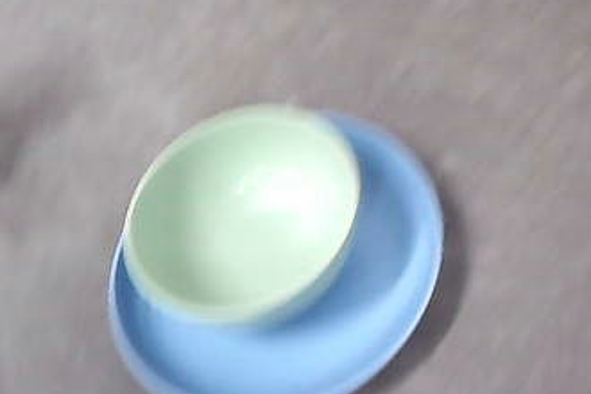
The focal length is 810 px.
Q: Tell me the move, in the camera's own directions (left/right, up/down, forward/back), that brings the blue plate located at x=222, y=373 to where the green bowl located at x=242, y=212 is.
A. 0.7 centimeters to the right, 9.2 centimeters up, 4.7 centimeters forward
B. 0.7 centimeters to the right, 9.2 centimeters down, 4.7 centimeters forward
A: A. 0.7 centimeters to the right, 9.2 centimeters up, 4.7 centimeters forward
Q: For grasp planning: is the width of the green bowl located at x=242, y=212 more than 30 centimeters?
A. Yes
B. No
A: B. No
